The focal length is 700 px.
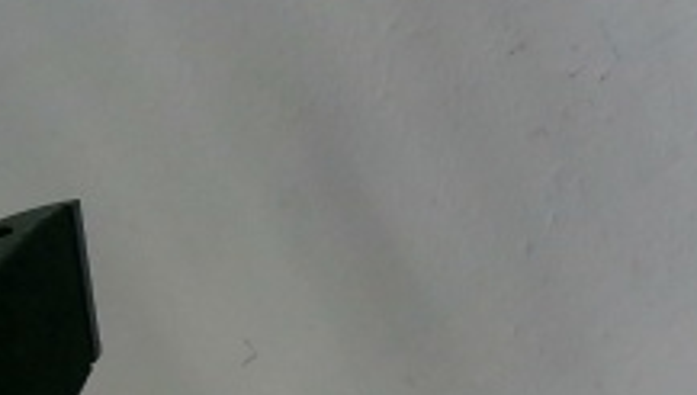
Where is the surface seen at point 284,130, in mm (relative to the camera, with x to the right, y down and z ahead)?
(-19, -20, 211)

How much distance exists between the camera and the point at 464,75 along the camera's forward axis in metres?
0.21

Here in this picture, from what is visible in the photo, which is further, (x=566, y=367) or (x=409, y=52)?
(x=566, y=367)

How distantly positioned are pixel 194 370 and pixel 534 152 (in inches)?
5.03

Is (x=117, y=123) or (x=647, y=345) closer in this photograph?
(x=117, y=123)

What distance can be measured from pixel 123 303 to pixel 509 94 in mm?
135

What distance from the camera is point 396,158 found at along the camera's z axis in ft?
0.71

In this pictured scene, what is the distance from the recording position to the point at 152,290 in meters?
0.21

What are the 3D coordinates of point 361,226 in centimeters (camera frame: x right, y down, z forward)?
(0.4, 0.9, 21.9)

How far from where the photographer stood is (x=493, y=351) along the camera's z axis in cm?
23.2

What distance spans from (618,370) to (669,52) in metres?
0.11

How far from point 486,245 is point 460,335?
3.1cm

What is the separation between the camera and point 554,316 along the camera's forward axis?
232 mm

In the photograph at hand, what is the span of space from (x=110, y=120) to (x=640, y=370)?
19.1 centimetres

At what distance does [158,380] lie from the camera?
220mm

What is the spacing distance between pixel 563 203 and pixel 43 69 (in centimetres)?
16.4

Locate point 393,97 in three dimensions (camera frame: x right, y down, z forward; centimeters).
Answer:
(1.4, -3.0, 21.3)

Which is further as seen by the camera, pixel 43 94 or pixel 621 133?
pixel 621 133

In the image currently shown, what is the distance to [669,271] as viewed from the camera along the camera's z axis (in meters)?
0.23

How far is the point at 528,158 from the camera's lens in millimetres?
221

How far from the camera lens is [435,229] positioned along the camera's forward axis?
22.2 cm
